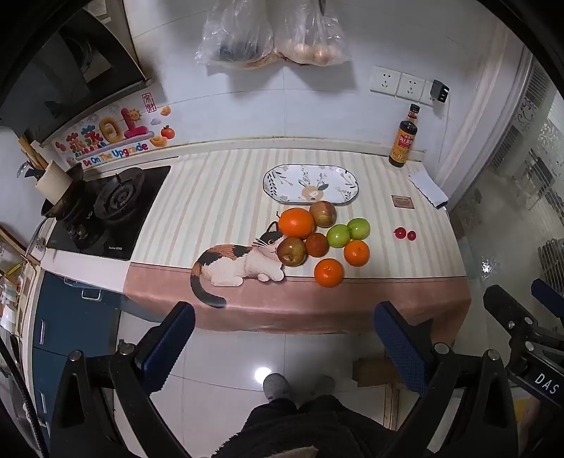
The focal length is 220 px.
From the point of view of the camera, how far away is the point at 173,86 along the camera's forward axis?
1.641 feet

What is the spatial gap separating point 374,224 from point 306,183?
9.13 inches

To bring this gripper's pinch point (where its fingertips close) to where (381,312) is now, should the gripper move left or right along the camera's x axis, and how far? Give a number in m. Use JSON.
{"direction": "right", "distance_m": 0.053}

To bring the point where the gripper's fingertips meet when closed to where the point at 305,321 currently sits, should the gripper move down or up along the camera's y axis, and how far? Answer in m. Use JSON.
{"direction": "down", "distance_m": 0.159}

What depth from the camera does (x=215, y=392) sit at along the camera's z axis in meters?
0.951

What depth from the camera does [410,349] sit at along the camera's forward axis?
0.236 feet

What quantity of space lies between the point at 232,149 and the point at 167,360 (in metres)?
0.775

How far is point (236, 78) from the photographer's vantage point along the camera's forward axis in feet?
1.648

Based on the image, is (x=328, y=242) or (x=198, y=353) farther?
(x=198, y=353)

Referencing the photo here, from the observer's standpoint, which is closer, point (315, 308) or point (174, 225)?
point (315, 308)

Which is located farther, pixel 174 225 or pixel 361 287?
pixel 174 225

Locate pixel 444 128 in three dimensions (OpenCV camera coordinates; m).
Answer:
(0.592, -0.407, 0.551)

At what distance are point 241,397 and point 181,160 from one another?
1.202m

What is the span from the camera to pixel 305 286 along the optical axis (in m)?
0.475

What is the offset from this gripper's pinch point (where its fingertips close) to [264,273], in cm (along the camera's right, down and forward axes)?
(-4.4, 4.5, 36.3)

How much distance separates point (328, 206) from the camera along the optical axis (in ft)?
1.677

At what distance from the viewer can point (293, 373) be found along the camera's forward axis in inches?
39.77

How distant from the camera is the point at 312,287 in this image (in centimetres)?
47.4

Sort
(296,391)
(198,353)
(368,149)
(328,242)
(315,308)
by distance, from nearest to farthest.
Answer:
(315,308), (328,242), (368,149), (296,391), (198,353)

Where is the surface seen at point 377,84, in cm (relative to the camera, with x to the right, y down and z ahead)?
(28.1, -46.5, 48.0)

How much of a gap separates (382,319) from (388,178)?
2.199 feet

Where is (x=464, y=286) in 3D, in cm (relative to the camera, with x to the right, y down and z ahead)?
(51.3, 13.5, 44.3)

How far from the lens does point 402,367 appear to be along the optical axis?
0.244 ft

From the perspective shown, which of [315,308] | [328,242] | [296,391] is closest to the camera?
[315,308]

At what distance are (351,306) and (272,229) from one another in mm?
272

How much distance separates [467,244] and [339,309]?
59.1 cm

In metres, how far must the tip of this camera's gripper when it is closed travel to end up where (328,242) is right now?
0.379
